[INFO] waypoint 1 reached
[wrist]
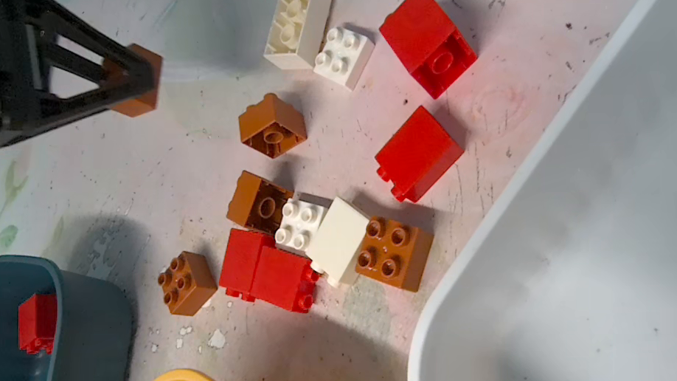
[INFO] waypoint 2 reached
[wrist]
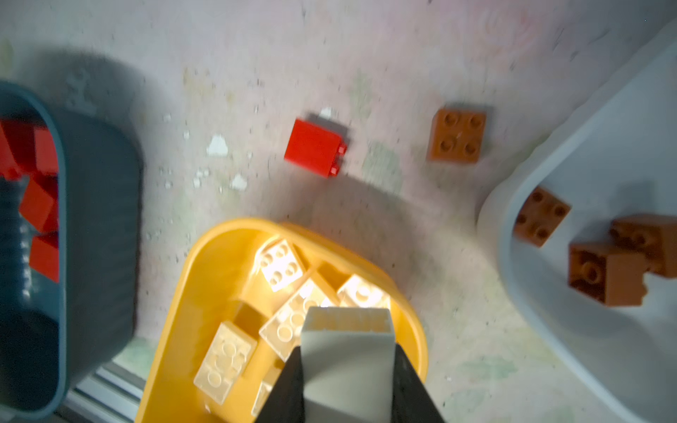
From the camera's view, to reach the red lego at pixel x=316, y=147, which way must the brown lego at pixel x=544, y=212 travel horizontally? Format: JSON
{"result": "left"}

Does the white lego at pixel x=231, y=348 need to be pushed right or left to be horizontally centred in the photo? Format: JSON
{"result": "right"}

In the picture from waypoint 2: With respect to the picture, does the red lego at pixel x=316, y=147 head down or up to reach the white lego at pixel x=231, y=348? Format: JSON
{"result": "down"}

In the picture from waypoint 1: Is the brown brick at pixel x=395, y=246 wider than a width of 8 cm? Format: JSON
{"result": false}

